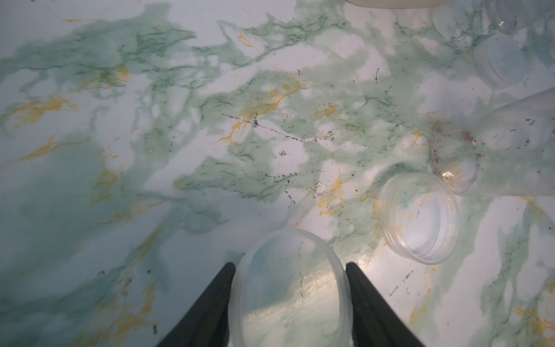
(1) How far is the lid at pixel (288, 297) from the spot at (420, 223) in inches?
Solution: 4.9 inches
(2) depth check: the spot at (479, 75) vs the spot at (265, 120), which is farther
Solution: the spot at (479, 75)
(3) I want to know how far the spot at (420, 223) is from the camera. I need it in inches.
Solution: 6.5 inches
